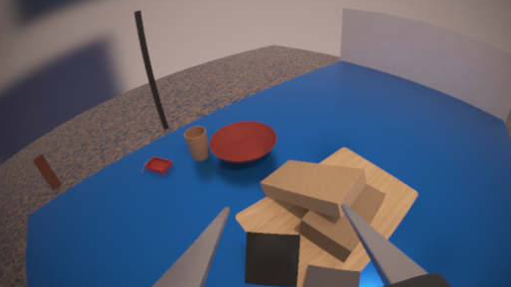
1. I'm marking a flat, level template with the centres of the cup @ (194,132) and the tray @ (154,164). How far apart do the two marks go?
about 4.7 inches
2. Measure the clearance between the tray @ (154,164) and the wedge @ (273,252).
about 11.4 inches
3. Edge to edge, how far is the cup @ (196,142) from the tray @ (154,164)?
about 2.2 inches
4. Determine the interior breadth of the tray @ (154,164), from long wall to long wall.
about 1.4 inches
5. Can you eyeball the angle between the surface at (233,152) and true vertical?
about 90°
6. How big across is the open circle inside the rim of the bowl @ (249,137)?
about 6.5 inches
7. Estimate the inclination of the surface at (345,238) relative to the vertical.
about 90°
